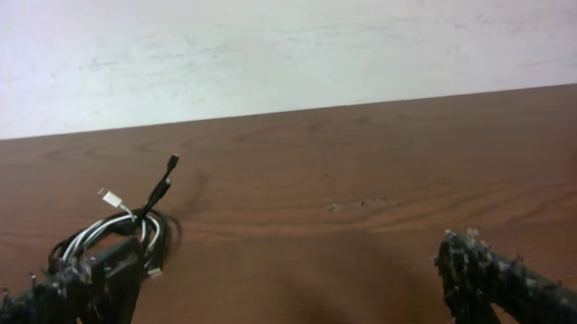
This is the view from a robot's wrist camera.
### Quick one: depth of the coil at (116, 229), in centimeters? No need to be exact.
Approximately 35 cm

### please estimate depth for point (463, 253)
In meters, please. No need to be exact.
Approximately 0.08 m

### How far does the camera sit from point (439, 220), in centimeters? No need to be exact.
Approximately 31 cm

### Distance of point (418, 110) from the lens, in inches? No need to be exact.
Approximately 21 in

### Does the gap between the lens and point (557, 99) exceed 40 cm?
Yes

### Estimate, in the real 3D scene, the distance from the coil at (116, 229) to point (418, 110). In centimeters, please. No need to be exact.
Approximately 52 cm

